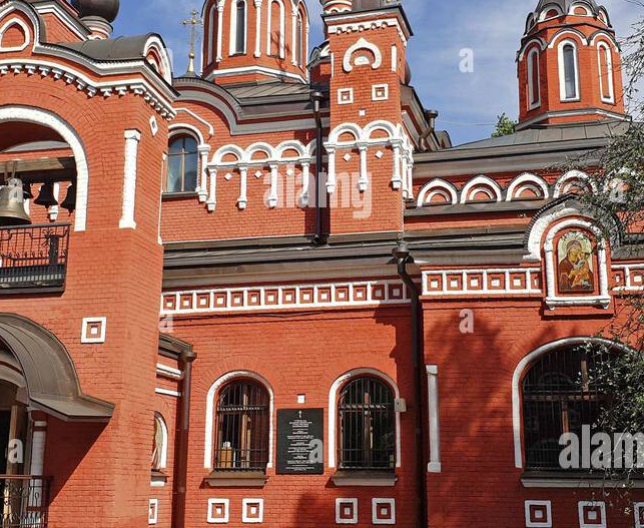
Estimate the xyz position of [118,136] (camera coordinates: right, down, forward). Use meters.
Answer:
(-2.58, -1.62, 12.02)

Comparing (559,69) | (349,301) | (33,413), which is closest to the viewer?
(33,413)

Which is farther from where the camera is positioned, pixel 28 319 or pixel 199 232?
pixel 199 232

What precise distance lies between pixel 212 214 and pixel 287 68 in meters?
6.34

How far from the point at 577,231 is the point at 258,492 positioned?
5531mm

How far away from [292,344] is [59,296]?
3428mm

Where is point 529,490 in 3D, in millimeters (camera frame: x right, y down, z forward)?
(2562, 2795, 11872)

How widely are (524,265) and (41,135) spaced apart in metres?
6.66

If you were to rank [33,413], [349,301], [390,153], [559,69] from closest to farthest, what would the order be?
[33,413]
[349,301]
[390,153]
[559,69]

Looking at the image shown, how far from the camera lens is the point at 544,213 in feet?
40.5

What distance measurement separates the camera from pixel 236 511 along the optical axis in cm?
1320

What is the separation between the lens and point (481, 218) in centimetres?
1630

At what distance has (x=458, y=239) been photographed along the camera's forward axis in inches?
560

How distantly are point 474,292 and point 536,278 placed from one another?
0.81m

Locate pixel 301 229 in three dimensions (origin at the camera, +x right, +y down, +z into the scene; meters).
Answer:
(-0.35, -0.60, 16.55)

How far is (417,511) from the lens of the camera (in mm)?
12502

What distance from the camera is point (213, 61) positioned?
21902 mm

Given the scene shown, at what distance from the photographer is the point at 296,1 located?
22557 mm

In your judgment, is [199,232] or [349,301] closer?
[349,301]

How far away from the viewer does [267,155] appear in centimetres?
1707

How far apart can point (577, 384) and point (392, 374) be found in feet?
8.01

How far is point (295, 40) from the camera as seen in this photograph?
73.6 feet
